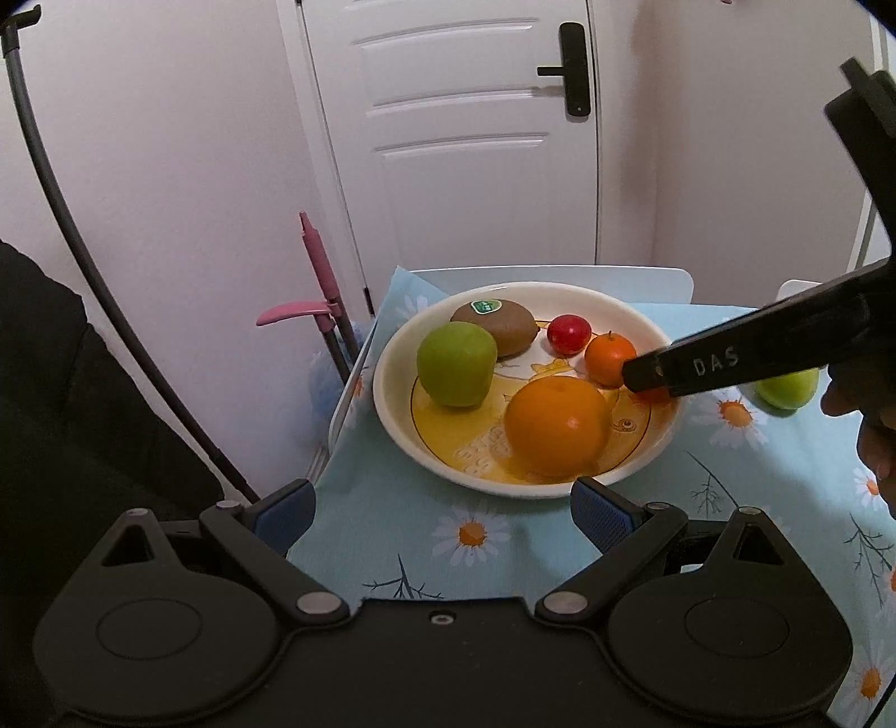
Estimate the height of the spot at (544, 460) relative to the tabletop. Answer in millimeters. It's 29 millimetres up.
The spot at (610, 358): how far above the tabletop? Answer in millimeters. It's 27 millimetres up.
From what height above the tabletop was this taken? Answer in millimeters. The camera is at 206 millimetres.
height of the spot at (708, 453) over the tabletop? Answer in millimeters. It's 0 millimetres up.
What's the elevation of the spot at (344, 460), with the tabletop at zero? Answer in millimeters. It's 20 millimetres up.
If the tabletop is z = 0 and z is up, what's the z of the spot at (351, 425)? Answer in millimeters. Its height is 26 millimetres.
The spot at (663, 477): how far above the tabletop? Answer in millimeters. Its height is 0 millimetres.
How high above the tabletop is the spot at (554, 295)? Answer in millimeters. Its height is 20 millimetres.
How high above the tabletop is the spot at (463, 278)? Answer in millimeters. It's 19 millimetres up.
